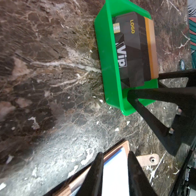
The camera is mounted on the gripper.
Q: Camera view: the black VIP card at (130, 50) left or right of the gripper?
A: right
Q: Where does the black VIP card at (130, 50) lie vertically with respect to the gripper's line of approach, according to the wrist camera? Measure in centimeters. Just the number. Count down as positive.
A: -7.1
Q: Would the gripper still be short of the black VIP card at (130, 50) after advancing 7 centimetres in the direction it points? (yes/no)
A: yes
